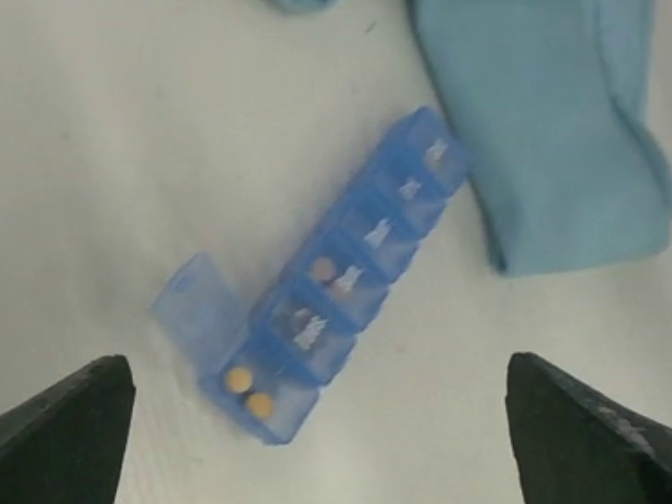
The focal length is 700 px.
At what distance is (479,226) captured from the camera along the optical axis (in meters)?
0.37

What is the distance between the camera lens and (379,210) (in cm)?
30.2

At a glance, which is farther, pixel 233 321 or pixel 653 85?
pixel 653 85

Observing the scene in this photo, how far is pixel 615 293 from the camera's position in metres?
0.42

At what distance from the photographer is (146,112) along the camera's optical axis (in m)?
0.27

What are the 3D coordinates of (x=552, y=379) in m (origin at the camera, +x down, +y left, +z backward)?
(0.022, -0.038, -0.122)

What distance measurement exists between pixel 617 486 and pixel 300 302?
188mm

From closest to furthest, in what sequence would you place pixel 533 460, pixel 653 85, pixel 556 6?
1. pixel 533 460
2. pixel 556 6
3. pixel 653 85

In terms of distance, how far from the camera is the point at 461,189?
0.36 m

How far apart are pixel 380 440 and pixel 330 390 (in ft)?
0.11

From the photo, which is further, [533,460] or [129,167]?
[129,167]

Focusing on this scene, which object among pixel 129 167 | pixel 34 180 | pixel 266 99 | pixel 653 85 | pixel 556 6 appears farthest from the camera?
pixel 653 85

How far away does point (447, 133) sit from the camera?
33.4 centimetres

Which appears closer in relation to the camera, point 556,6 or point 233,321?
point 233,321

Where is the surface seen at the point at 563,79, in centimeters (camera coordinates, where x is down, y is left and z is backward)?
(-9.1, -12.0, -37.5)

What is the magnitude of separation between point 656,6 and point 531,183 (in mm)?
253

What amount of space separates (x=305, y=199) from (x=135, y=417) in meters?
0.12

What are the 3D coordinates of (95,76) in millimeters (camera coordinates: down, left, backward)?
(-66, 91, -265)

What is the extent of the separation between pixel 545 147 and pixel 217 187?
17.8 centimetres

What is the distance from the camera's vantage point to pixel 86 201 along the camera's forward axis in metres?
0.25

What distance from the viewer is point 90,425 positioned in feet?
0.40

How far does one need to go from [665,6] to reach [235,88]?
0.38 meters

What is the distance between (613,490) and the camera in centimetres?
9.3
